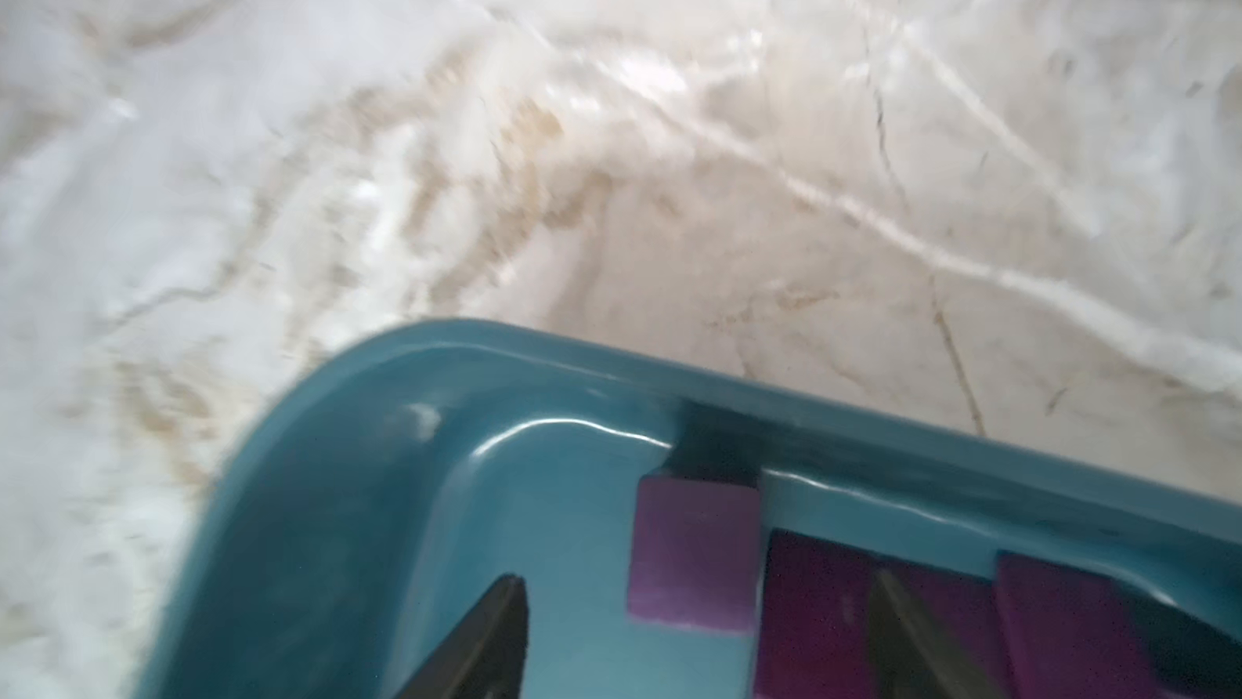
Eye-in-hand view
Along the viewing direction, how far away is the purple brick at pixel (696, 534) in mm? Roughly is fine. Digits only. 123
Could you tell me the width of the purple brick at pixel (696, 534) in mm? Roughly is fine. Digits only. 30
